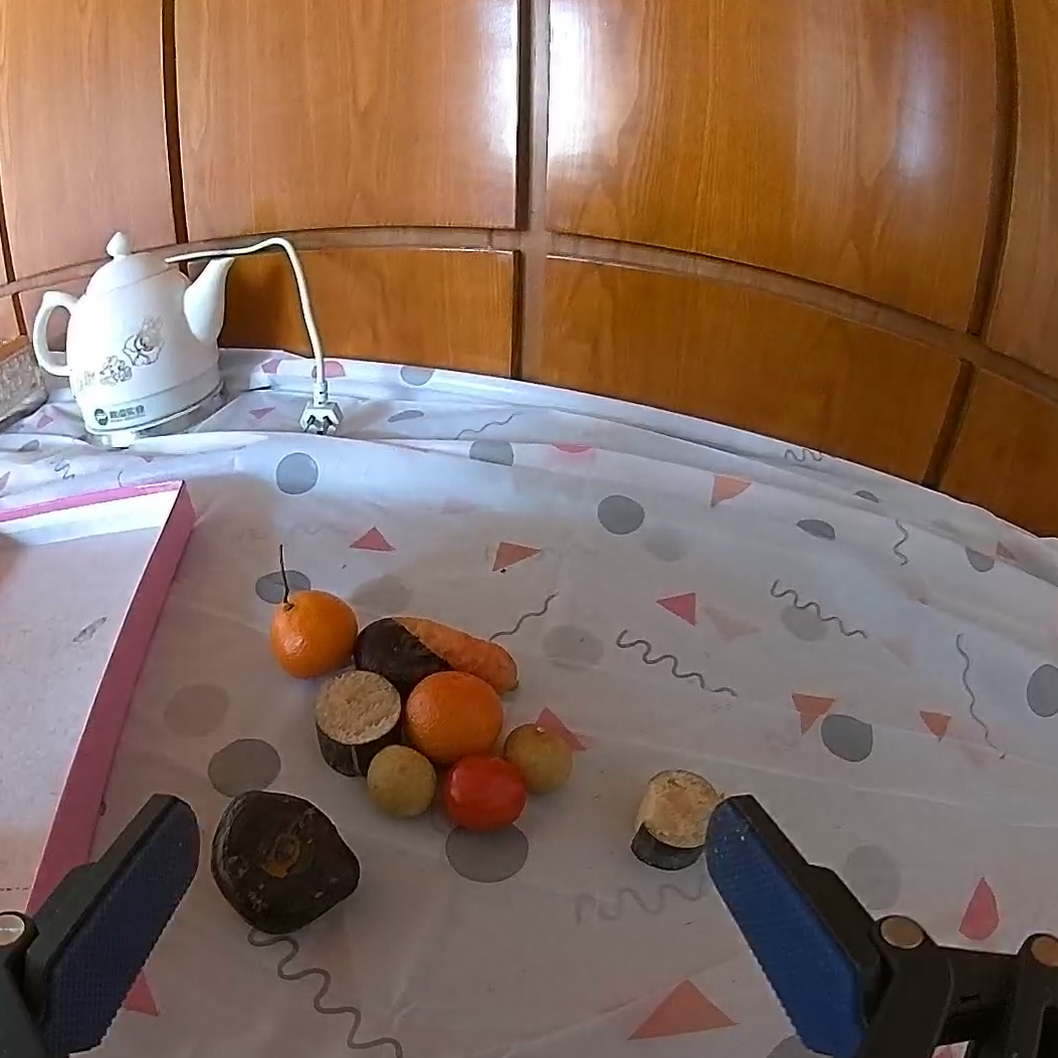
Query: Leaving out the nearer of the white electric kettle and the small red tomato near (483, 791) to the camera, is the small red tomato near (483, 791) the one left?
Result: No.
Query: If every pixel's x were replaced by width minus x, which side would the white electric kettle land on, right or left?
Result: Right.
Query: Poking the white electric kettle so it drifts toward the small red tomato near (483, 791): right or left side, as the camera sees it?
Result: Left.
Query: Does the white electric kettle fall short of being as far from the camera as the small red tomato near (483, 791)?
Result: No.
